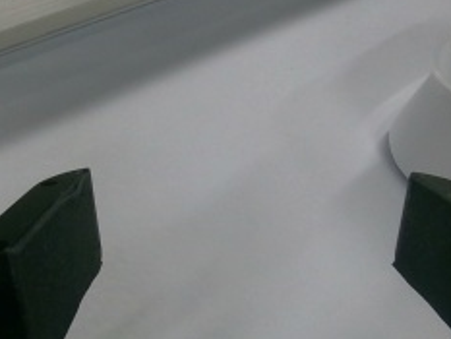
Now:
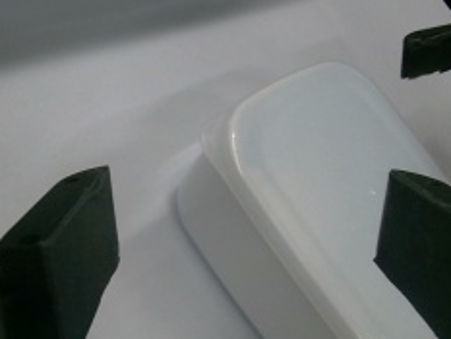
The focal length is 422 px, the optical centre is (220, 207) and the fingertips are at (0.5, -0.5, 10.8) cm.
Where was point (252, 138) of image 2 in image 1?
out of view
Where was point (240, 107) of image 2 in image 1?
out of view
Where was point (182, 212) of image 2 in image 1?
[395, 153]
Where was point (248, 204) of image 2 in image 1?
out of view
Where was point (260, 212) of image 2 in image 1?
out of view
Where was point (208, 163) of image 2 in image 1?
[437, 91]
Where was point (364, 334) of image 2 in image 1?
out of view
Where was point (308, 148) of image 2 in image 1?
out of view
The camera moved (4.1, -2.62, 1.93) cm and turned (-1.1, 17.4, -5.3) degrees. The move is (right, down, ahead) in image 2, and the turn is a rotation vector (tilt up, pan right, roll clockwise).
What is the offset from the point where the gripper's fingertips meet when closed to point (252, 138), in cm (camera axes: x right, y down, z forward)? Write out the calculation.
Match in image 1: out of view, so can't triangulate
Depth ≈ 15.8 cm
Right of the camera = (x − centre x) × depth ÷ focal length = (252 − 220) × 15.8 ÷ 422 = 1.2 cm
Down from the camera = (y − centre y) × depth ÷ focal length = (138 − 207) × 15.8 ÷ 422 = -2.6 cm
From the fingertips = (right, down, depth) − fingertips = (1.2, -2.6, 15.8) − (0.5, -0.5, 10.8) = (0.7, -2.1, 5.0) cm
Between the fingers? no
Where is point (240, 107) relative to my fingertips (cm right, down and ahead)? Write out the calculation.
Match in image 1: out of view, so can't triangulate
Depth ≈ 16.0 cm
Right of the camera = (x − centre x) × depth ÷ focal length = (240 − 220) × 16.0 ÷ 422 = 0.8 cm
Down from the camera = (y − centre y) × depth ÷ focal length = (107 − 207) × 16.0 ÷ 422 = -3.8 cm
From the fingertips = (right, down, depth) − fingertips = (0.8, -3.8, 16.0) − (0.5, -0.5, 10.8) = (0.3, -3.3, 5.2) cm
Between the fingers? no
